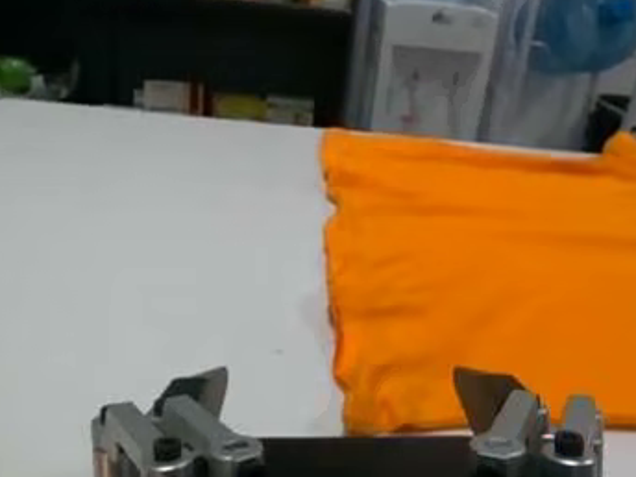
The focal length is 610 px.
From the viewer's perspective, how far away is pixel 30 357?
27.3 centimetres

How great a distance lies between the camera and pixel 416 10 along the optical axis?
1523 millimetres

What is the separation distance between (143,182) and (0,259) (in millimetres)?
149

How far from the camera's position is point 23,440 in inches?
9.01

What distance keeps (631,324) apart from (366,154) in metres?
0.314

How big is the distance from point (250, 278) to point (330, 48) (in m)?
1.676

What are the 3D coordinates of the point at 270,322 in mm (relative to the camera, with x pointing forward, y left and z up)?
(319, 25, -44)

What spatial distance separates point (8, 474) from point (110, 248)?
0.179 metres

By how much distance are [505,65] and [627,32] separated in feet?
1.642

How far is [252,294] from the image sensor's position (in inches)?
13.48

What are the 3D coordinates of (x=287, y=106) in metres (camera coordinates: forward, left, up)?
(1.884, 0.094, 0.409)

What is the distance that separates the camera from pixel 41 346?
28.1 centimetres

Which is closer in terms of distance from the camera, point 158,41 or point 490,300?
point 490,300

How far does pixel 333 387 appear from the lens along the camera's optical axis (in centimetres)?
27.6

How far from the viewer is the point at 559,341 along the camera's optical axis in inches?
12.77

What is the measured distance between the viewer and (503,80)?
6.543 feet

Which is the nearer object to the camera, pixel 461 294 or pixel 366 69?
pixel 461 294

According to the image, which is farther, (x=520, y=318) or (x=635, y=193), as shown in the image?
(x=635, y=193)

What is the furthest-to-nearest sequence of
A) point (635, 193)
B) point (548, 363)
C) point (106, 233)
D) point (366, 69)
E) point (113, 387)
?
point (366, 69) > point (635, 193) > point (106, 233) > point (548, 363) > point (113, 387)

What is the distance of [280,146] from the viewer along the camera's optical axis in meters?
0.596

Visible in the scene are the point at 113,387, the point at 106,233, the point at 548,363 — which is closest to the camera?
the point at 113,387

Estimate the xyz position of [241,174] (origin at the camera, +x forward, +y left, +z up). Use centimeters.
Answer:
(51.5, 6.5, 5.4)

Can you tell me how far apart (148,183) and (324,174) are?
0.147 meters
